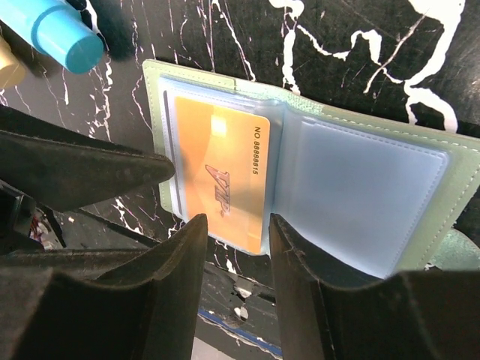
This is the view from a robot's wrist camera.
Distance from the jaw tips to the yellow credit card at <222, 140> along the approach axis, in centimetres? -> The yellow credit card at <222, 140> is 3.1 centimetres ahead.
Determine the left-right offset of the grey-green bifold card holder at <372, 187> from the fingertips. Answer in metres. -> About 0.058 metres right.
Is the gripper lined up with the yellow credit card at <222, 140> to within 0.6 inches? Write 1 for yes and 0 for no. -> 0
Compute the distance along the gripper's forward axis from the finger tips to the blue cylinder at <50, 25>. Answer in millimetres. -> 75 millimetres or so.
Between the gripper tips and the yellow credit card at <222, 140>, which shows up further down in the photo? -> The gripper tips are further down in the photo.
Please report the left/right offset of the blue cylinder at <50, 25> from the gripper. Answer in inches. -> 3.8 inches left.
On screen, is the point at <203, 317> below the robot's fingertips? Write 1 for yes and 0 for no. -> 1.
